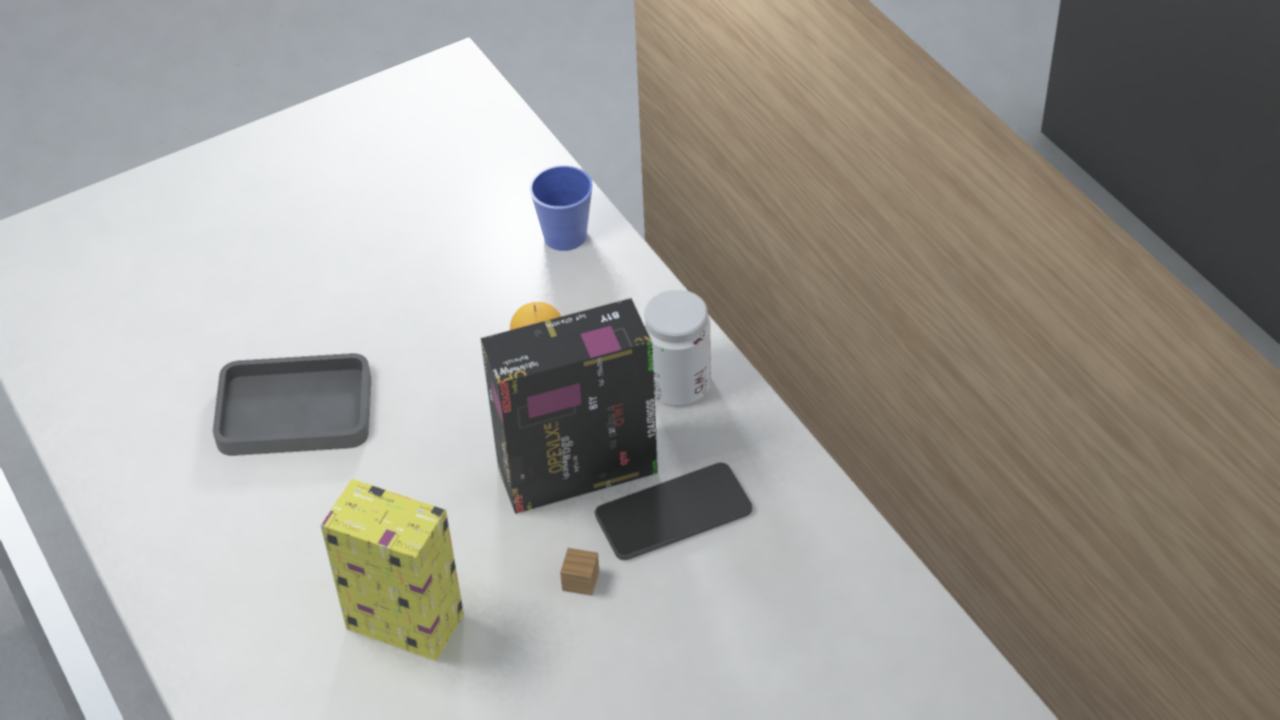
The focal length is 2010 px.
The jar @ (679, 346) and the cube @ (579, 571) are 1 ft apart.
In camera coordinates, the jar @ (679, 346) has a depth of 7 ft.
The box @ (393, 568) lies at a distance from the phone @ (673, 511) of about 1 ft.
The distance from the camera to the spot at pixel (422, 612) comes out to 6 ft.
